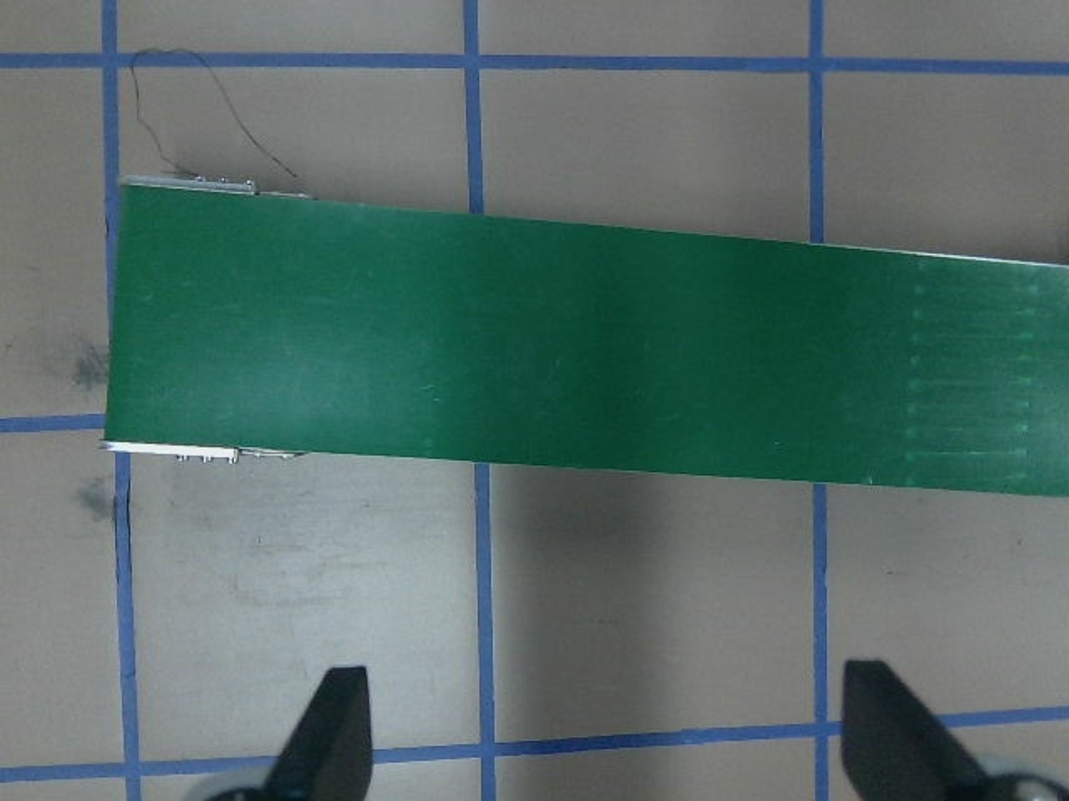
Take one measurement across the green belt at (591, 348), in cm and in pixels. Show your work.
Physical size ≈ 14.6 cm
Edges: (586, 466), (598, 228)
Apparent size = √((598 - 586)² + (466 - 228)²) = 238 px
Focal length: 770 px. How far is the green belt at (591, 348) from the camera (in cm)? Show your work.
Distance = focal length · physical size / apparent size = 770 · 14.6 / 238 = 47.2 cm
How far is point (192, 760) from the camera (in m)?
0.53
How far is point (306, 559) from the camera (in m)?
0.53
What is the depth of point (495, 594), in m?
0.54
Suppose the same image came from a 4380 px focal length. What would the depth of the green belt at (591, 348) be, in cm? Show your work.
Distance = focal length · physical size / apparent size = 4380 · 14.6 / 238 = 268.7 cm
